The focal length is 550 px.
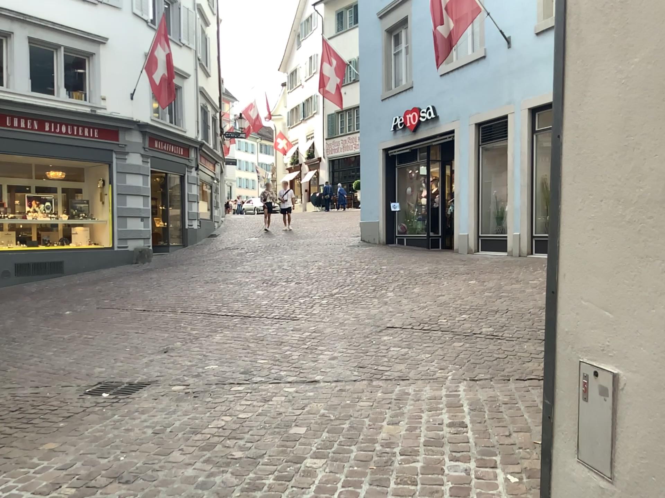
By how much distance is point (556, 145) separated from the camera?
1.68 meters

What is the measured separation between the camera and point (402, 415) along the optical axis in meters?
3.30

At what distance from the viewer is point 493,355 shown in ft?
14.7

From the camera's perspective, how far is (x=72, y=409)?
12.5 ft

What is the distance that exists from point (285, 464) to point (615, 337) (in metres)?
1.77

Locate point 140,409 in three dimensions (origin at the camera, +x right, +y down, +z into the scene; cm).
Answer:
(-127, 109, 375)

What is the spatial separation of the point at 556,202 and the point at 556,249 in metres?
0.14

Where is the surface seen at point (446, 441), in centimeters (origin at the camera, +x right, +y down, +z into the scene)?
(63, 100, 288)

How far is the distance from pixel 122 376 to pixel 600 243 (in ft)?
14.0

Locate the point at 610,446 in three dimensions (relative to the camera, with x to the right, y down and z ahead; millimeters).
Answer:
(762, 530, 1482)

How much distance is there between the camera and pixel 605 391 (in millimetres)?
1501

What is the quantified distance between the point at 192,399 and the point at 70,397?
39.7 inches

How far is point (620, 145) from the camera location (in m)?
1.46

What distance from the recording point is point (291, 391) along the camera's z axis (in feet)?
13.0

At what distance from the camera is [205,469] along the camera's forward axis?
106 inches

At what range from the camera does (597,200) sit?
1542 mm

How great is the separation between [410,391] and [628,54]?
2.74 meters

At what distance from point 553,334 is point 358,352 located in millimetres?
3328
